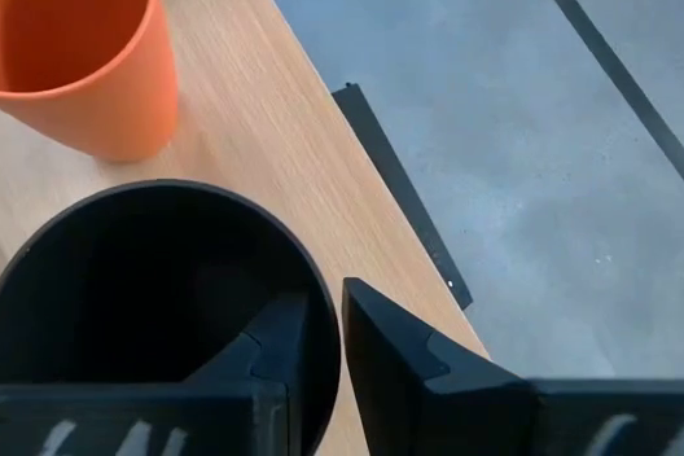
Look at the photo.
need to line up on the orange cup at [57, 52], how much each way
The move is 0.118 m to the left and 0.062 m up.
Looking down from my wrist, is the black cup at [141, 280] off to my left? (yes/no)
Yes
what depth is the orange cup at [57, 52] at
0.193 m from the camera.
